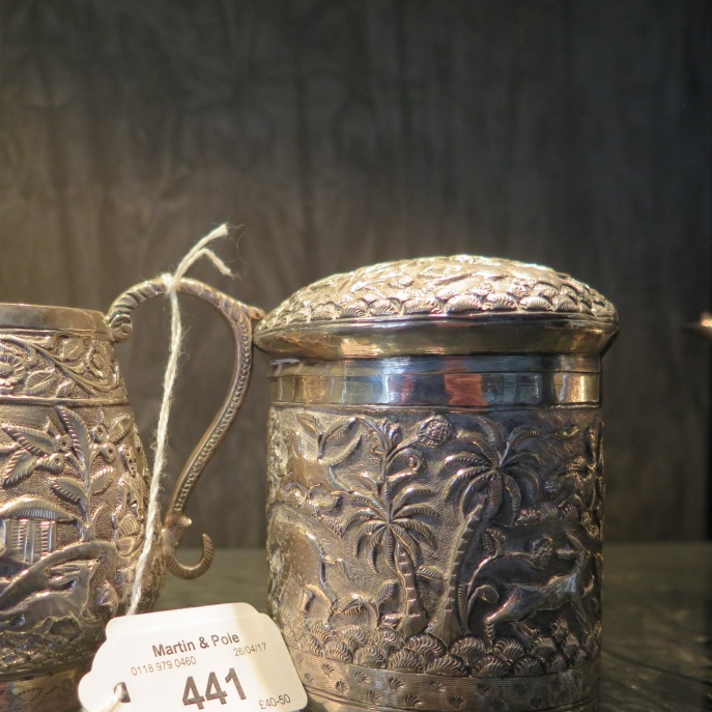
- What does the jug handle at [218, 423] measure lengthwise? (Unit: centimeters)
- 6.2 cm
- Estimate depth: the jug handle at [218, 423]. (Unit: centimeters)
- 27.5 cm
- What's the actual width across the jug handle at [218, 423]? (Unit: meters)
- 0.029 m
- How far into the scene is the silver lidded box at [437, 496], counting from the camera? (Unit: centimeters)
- 23.5 cm
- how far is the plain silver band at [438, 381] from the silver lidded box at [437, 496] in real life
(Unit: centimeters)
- 2.1 cm
